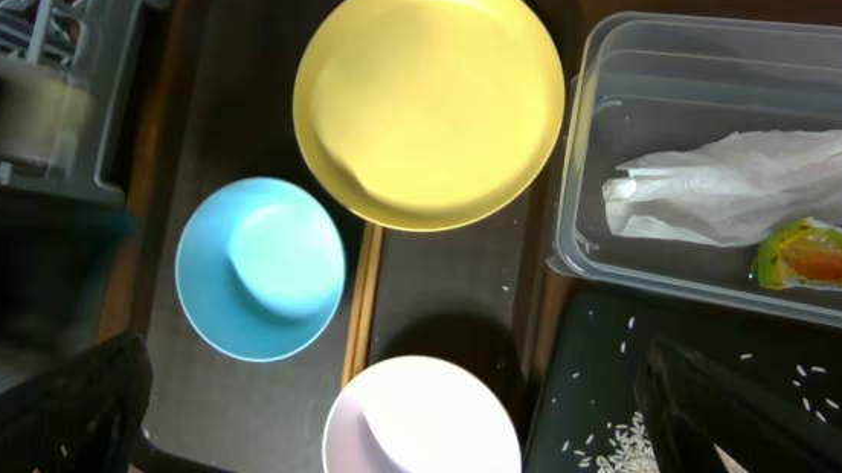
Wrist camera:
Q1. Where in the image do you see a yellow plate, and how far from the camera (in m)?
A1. [430, 96], 0.36m

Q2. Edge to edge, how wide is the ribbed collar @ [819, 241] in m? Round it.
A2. Not found

